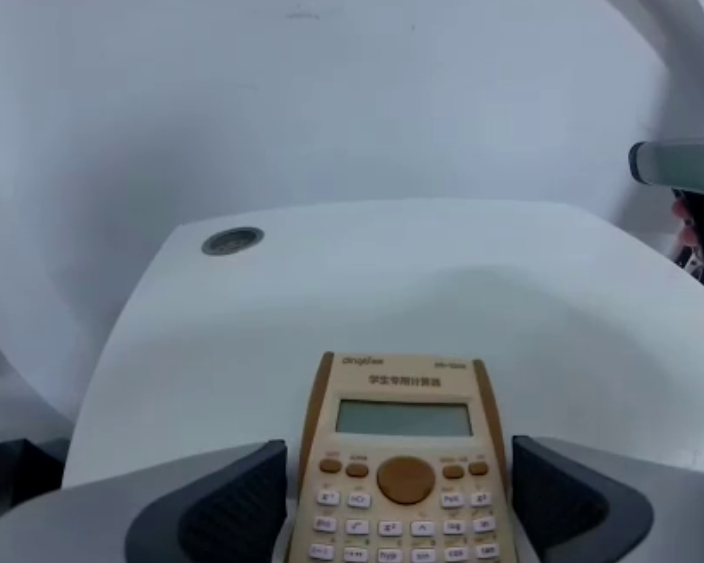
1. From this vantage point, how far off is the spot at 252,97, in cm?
It's 38.2 centimetres away.
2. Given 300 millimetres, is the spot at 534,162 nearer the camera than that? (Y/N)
N
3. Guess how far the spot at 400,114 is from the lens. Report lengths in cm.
Looks like 44.4 centimetres.
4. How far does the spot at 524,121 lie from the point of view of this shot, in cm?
Maybe 48.0 centimetres.
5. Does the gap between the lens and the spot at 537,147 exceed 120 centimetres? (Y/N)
N
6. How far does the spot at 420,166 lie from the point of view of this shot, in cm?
I'd say 51.0 centimetres.
